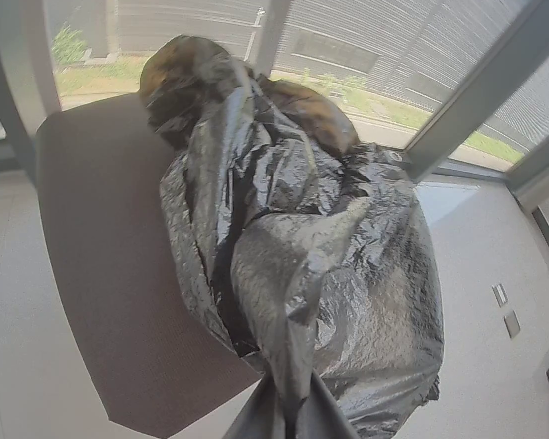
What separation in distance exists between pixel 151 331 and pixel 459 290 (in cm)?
116.5

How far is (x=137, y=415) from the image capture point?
0.462 feet

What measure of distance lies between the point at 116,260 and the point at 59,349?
50.8 cm

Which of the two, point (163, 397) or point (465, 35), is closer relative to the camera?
point (163, 397)

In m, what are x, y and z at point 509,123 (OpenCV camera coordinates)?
(1.387, -0.594, 1.133)

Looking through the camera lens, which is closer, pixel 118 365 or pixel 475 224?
pixel 118 365

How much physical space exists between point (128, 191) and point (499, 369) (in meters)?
1.399

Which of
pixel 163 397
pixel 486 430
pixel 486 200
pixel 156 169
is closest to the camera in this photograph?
pixel 163 397

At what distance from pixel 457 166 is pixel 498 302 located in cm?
82.4

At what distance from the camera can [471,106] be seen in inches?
32.84

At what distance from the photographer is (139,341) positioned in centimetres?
16.4

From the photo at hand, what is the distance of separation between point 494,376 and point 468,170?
4.029 feet

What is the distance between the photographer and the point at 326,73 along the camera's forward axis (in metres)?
0.740

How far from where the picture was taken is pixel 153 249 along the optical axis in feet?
0.664

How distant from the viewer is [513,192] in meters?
1.716

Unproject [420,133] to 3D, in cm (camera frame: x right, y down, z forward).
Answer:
(68.2, -41.3, 107.8)

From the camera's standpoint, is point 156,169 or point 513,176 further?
point 513,176

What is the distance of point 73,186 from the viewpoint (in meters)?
0.209

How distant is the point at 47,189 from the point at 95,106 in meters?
0.130

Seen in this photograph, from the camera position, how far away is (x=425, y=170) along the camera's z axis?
1085mm

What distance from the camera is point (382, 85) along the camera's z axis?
0.821 meters

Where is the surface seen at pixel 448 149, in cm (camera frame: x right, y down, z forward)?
(75.4, -31.4, 96.5)

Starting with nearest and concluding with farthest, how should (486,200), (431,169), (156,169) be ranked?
(156,169)
(431,169)
(486,200)
